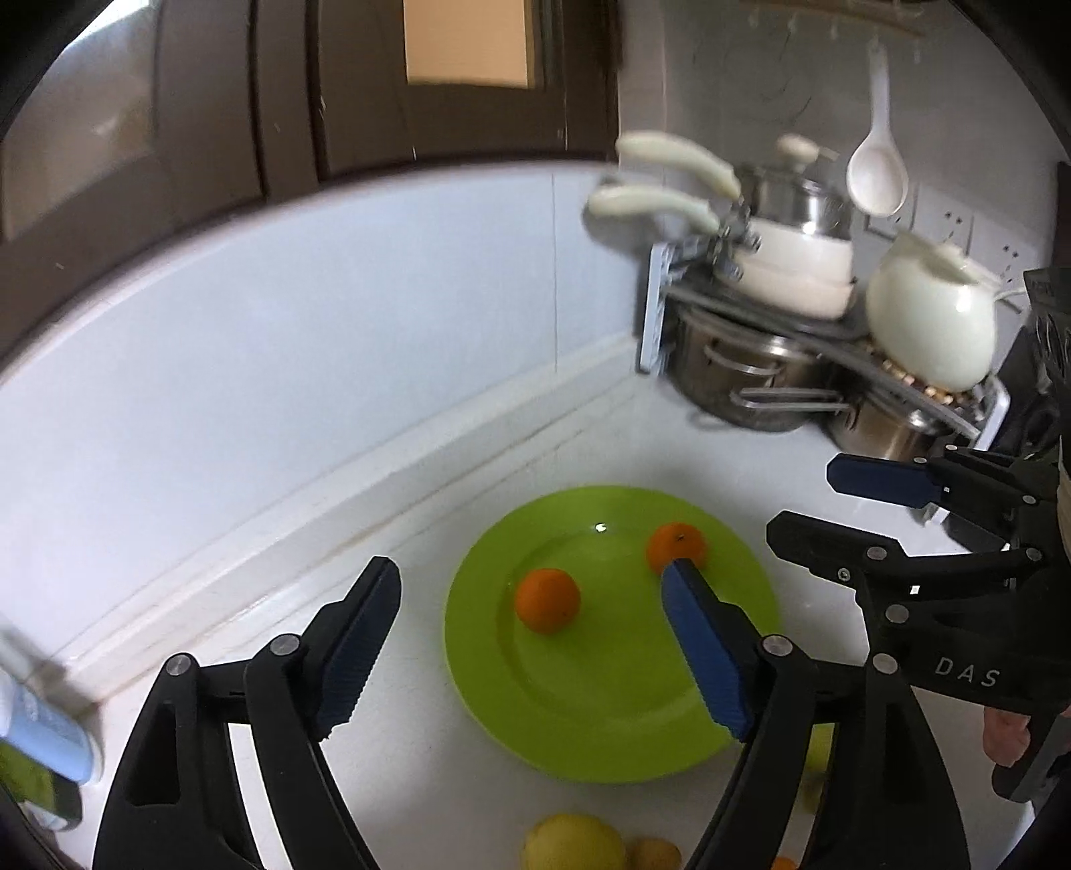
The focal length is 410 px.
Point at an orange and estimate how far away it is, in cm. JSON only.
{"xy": [548, 596], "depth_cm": 23.3}
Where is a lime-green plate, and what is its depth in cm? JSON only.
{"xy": [600, 699], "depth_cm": 21.0}
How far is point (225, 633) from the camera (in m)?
0.235
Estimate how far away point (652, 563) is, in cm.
26.4
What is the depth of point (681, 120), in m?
0.337
